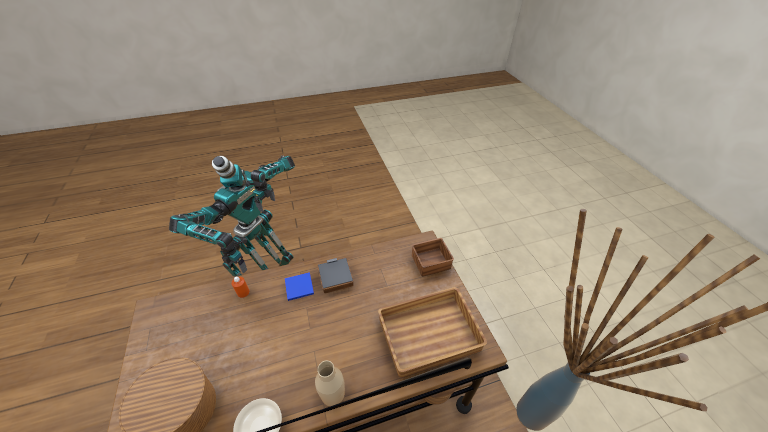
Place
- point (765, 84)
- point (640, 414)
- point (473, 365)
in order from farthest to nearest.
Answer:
point (765, 84) > point (640, 414) > point (473, 365)

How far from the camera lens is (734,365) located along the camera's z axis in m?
2.555

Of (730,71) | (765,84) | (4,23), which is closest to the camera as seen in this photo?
(765,84)

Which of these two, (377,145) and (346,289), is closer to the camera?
(346,289)

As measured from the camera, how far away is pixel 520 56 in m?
6.007

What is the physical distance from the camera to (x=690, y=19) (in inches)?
138.25

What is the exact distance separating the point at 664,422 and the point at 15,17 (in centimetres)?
739.9

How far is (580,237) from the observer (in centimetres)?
93.8

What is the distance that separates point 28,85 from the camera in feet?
14.598

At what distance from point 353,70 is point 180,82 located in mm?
2583

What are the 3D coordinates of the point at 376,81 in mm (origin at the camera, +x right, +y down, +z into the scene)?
(-129, -2312, 5868)

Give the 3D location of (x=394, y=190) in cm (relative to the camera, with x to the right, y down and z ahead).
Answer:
(12.2, -29.6, 396.4)

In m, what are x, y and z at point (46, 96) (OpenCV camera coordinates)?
(-4.537, -1.606, 4.588)

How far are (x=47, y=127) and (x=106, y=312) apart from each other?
12.417ft

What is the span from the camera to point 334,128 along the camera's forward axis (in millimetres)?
4931

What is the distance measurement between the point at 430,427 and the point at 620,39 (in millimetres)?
4884

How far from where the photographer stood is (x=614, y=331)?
107.6cm

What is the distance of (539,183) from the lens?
160.03 inches

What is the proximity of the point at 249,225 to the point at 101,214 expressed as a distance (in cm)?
243.5

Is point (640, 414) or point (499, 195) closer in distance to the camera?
point (640, 414)

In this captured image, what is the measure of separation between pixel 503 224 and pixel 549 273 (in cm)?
67.8

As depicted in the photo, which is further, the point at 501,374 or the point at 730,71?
the point at 730,71

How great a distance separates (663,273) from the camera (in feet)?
10.327
